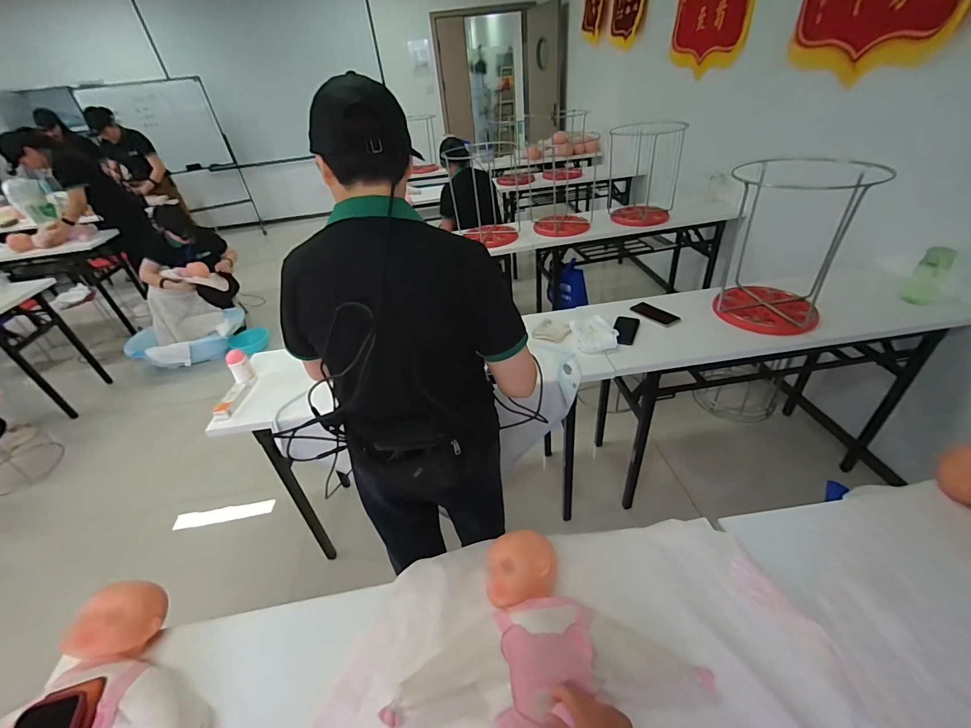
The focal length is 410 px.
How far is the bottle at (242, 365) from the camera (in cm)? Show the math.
Opposite edges: (231, 349), (249, 385)
True size: about 12.9 cm
Size in the image = sqrt((249 - 231)^2 + (385 - 349)^2) = 40 px
Depth = focal length * true size / size in the image = 410 * 12.9 / 40 = 132.2 cm
